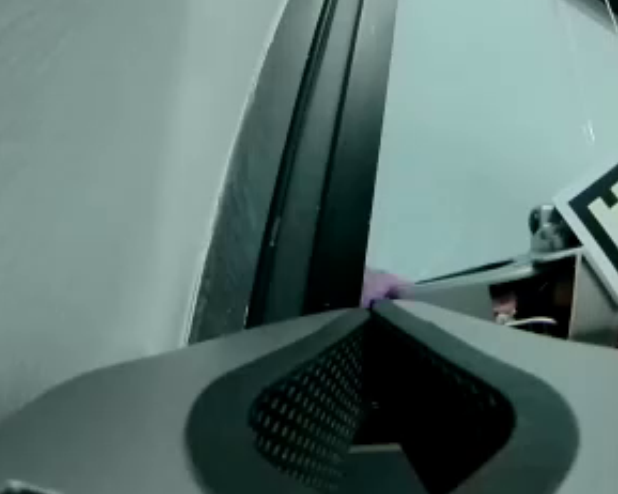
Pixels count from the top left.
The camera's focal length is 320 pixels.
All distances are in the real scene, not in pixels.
distance from the point at column 407, row 199 to the point at column 353, row 386:
9.4 inches
viewer distance to the point at column 407, row 199:
12.3 inches
the point at column 236, row 343 to the point at column 546, row 93 straight line:
19.9 inches
